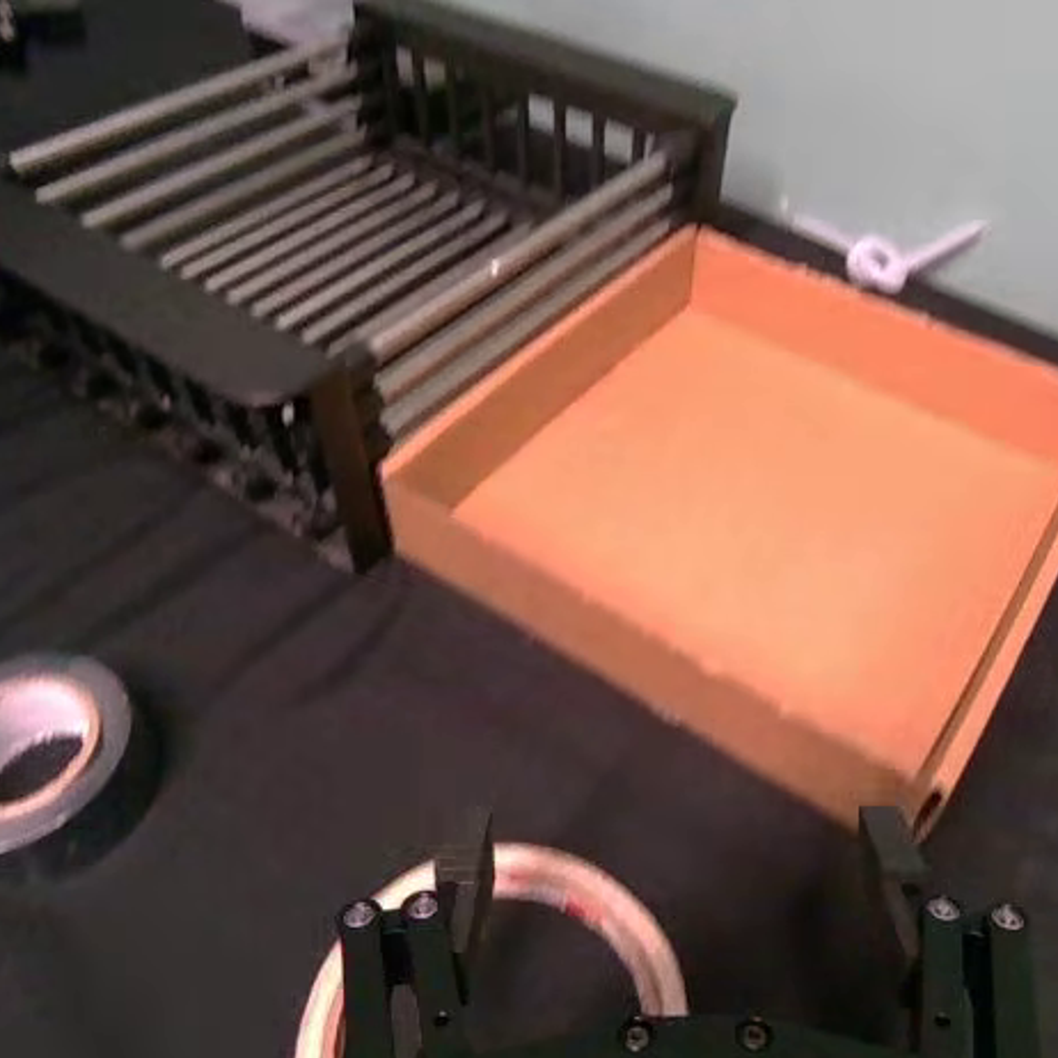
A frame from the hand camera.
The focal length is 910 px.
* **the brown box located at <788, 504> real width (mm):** 201
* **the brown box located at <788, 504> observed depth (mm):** 348
